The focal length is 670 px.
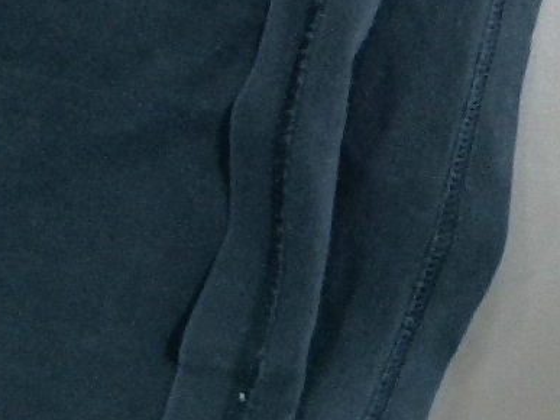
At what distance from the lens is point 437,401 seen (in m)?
0.200

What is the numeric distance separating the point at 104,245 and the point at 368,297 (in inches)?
2.85

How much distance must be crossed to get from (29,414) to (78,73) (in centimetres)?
9.0

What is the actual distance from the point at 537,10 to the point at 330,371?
123mm

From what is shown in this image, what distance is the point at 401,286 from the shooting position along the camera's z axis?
186 mm

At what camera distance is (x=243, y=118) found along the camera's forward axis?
182 mm

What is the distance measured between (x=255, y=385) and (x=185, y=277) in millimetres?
35

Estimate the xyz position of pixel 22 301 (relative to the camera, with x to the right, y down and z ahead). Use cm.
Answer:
(-6.7, 2.4, 18.2)

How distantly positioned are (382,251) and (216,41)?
0.074 meters

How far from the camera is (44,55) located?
6.99 inches

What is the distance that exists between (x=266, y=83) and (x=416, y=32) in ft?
0.148

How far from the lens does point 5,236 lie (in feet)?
0.591

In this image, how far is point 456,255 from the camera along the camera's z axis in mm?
185

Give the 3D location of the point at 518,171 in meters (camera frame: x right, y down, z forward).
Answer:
(0.073, -0.012, 0.199)

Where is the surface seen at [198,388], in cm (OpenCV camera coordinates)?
(-2.2, 4.8, 18.6)

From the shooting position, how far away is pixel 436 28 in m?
0.186

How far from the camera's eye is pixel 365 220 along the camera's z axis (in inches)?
7.28

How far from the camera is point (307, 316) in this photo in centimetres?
18.3

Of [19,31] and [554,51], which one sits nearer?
[19,31]
